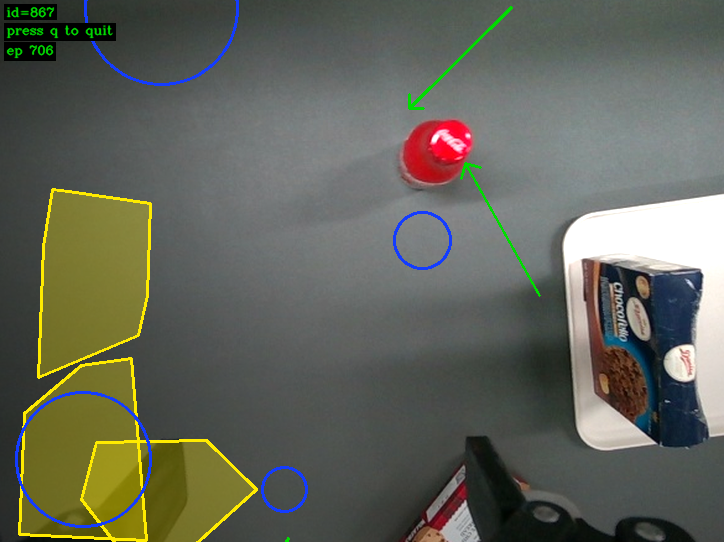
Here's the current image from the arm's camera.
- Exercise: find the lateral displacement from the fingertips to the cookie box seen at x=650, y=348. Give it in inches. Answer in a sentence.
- The side offset from the fingertips to the cookie box seen at x=650, y=348 works out to 9.8 inches to the right.
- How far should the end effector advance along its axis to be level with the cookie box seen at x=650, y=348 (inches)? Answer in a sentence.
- Counting only the direction the gripper points, the cookie box seen at x=650, y=348 is ahead of the jaw tips by 8.5 inches.
